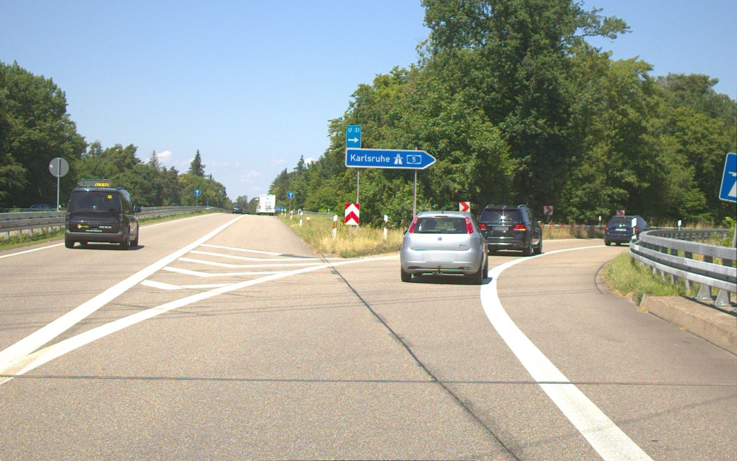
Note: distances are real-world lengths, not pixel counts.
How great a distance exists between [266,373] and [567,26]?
2668 inches

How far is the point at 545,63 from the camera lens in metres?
71.3

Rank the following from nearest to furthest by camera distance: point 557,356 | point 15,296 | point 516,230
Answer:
point 557,356
point 15,296
point 516,230

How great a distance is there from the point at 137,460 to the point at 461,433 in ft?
7.77

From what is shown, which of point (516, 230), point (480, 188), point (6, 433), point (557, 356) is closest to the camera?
point (6, 433)

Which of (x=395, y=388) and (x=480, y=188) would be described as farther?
(x=480, y=188)

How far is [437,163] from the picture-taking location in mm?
58218

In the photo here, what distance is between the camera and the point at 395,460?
26.0 ft

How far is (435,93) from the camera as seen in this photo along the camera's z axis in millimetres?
74900

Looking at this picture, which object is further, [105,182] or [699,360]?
[105,182]

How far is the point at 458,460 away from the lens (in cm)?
798

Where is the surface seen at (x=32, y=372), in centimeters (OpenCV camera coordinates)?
(-294, 128, 1159)

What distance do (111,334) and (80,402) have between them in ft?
16.5

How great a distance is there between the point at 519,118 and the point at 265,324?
57.5 m

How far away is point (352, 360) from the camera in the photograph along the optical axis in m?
13.0

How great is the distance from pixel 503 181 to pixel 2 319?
5399 cm

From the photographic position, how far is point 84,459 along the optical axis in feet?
25.6

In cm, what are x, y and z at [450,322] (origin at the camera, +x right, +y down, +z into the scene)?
(113, 128, 1754)

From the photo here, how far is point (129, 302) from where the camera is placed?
19275 millimetres

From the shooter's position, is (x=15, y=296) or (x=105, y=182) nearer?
(x=15, y=296)

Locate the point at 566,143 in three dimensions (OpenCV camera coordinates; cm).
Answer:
(1160, -473, 7614)

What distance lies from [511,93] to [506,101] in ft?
2.76

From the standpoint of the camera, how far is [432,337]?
15493mm
